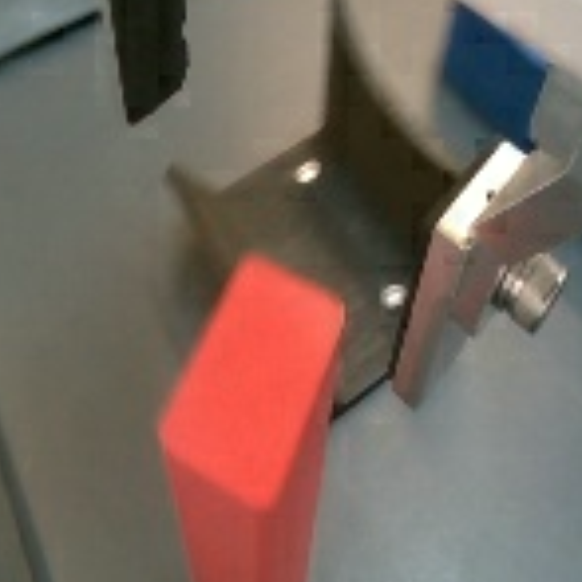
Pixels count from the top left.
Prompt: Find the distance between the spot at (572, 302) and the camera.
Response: 33 cm or so.

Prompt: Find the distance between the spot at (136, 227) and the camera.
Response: 34 cm or so.

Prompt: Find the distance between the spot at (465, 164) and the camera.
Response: 37 cm or so.

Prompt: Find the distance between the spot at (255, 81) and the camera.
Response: 40 cm or so.

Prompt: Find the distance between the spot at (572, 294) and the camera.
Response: 33 cm or so.

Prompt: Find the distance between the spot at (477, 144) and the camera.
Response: 38 cm or so.

